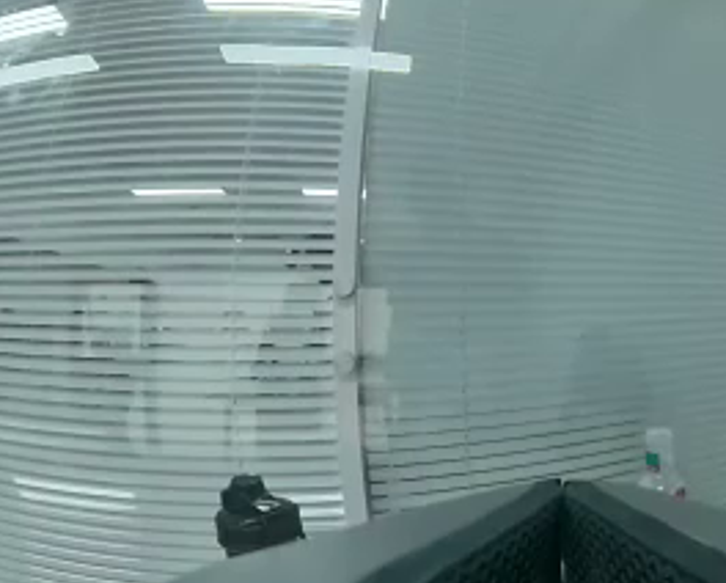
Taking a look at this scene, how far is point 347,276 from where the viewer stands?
2.049 ft

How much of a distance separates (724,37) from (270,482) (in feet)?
4.139

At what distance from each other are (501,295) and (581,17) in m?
0.581

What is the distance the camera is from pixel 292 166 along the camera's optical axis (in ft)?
2.153

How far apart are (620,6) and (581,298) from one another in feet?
2.084

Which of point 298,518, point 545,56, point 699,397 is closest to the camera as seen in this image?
point 298,518

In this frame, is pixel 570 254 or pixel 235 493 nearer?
pixel 235 493

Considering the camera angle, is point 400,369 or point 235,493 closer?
point 235,493

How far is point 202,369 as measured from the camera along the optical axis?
0.633 meters

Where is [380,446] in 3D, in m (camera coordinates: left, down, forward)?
(-0.016, 0.221, 0.598)

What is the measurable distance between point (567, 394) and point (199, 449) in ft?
1.803

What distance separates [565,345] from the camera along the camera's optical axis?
1.906 feet

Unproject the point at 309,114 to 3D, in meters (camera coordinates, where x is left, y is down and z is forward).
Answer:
(0.096, -0.273, 0.665)

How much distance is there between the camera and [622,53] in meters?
0.626

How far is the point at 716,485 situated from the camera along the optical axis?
51.3 centimetres

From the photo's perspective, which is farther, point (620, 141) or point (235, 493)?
point (620, 141)

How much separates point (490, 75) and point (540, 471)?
0.661 metres

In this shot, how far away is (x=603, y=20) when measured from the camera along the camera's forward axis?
638 mm

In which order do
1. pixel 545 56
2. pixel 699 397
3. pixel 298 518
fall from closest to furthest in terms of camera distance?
pixel 298 518 < pixel 699 397 < pixel 545 56

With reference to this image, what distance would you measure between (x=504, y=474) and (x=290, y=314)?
0.388 metres

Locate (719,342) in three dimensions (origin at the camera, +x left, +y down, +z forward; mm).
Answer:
(-613, 98, 544)

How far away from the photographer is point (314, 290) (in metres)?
0.630

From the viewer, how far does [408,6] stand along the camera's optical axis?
677mm
